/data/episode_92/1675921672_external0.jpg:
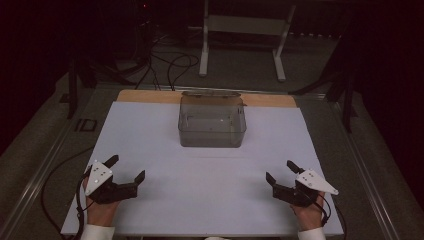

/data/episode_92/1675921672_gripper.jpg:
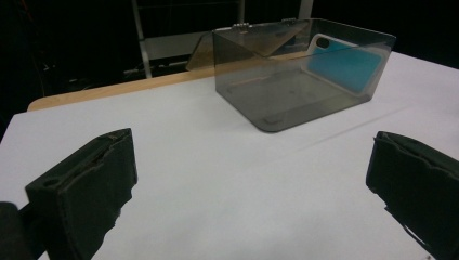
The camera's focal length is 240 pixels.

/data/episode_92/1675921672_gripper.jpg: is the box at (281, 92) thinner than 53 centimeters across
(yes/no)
yes
